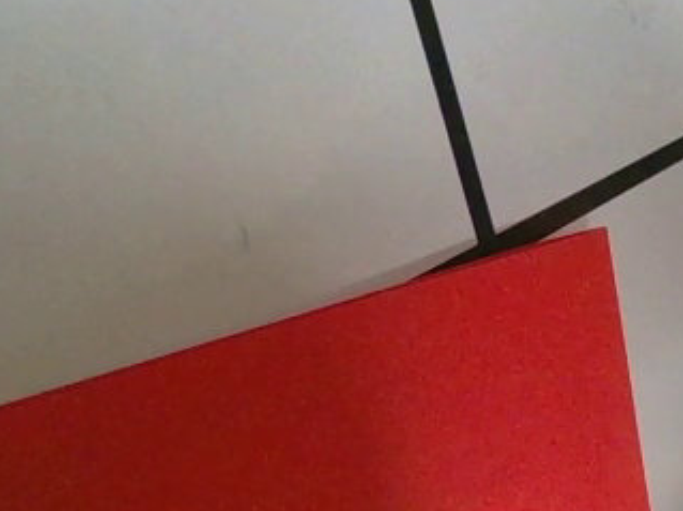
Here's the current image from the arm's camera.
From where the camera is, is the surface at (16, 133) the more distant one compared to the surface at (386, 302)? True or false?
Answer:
false
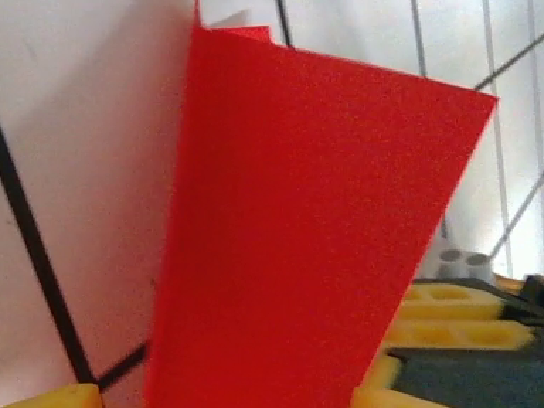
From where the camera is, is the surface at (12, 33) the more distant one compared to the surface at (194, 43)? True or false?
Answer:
false
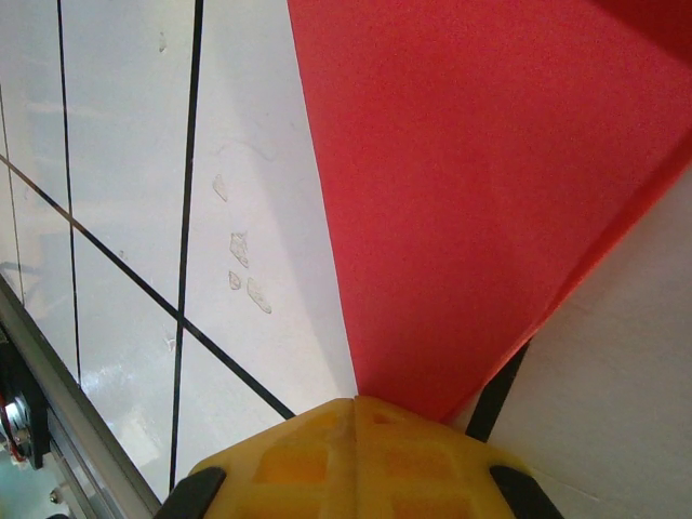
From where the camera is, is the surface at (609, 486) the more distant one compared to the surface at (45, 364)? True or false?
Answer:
false
